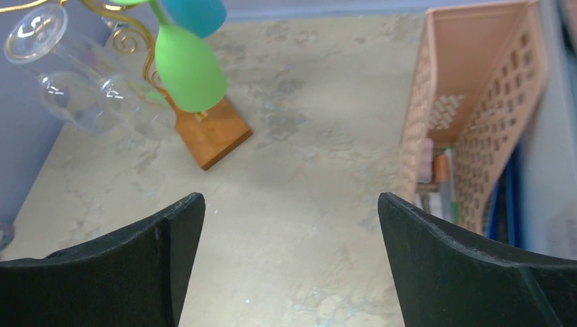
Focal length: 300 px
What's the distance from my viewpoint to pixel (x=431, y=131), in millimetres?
454
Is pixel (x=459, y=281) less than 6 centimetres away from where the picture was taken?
no
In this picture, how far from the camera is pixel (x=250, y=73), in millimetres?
651
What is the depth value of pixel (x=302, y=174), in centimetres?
53
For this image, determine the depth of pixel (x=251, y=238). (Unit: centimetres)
51
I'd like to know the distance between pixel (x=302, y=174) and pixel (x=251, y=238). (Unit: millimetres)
142
